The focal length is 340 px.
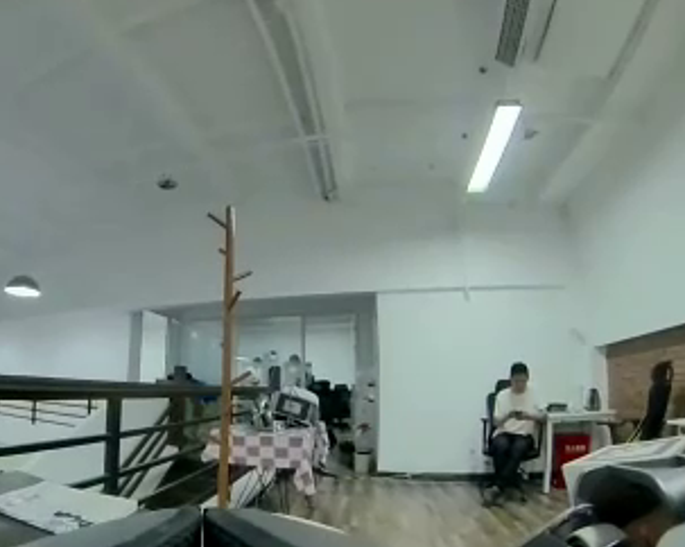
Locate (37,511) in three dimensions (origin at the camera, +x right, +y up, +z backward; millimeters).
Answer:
(-489, -406, -330)

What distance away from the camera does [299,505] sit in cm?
253.4

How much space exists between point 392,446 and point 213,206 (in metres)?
3.797

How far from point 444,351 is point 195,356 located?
3.550 metres

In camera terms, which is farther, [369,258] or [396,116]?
[369,258]

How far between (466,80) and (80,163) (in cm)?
400.8

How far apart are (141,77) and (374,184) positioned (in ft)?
9.833

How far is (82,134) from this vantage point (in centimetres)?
283.5

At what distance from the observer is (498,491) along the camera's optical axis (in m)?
3.125

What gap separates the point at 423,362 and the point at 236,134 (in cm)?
325.5

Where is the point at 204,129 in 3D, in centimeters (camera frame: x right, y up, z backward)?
(-130.8, 155.0, -335.2)

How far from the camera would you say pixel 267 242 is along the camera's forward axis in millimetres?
4479

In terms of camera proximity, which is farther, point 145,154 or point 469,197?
point 469,197

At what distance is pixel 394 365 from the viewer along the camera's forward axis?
410.4 cm

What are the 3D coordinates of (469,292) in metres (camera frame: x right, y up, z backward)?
(1.505, -0.195, -4.334)

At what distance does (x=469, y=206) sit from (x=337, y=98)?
7.531ft

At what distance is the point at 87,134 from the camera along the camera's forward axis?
286.6cm

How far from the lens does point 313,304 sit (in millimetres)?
4752

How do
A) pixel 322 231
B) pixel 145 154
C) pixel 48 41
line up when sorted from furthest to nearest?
pixel 322 231 → pixel 145 154 → pixel 48 41

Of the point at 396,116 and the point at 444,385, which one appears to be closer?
the point at 396,116

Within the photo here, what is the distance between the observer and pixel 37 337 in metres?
3.800

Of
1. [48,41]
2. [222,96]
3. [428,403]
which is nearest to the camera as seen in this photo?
[48,41]

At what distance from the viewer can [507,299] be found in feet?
14.138
